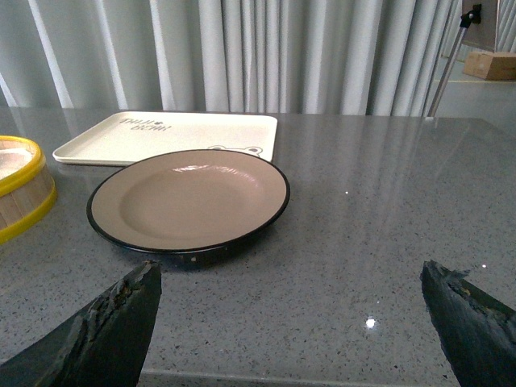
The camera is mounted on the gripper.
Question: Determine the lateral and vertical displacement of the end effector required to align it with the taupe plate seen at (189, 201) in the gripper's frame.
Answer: 9.6 cm left / 13.6 cm down

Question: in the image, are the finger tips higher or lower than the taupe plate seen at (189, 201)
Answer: lower

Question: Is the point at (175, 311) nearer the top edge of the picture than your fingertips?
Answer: no

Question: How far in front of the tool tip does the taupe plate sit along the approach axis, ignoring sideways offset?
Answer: approx. 27.1 cm

